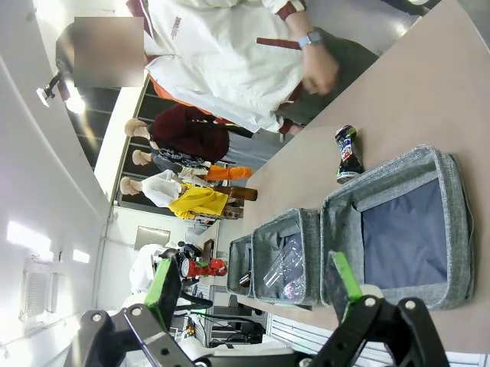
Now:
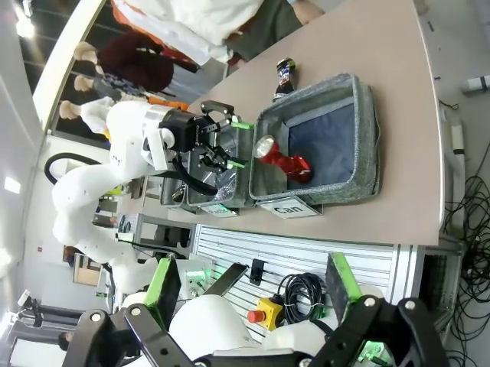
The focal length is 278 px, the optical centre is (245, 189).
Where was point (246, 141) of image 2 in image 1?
[312, 230]
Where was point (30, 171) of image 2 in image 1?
[99, 242]
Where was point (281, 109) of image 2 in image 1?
[349, 193]
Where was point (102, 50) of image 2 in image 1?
[154, 124]
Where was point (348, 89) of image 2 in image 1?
[428, 165]
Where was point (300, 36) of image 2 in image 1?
[355, 93]
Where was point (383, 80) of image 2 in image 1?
[467, 143]
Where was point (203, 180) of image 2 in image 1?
[270, 268]
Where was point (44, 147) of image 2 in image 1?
[111, 217]
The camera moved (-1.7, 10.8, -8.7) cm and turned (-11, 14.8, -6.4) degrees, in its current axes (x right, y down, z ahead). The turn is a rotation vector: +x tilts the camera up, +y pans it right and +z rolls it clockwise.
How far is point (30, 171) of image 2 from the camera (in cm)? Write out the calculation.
In image 1: (99, 242)
Lens distortion: too large to triangulate
Estimated depth ≈ 404.7 cm
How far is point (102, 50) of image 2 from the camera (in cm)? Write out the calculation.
In image 1: (154, 124)
Lens distortion: too large to triangulate
Estimated depth ≈ 173.5 cm
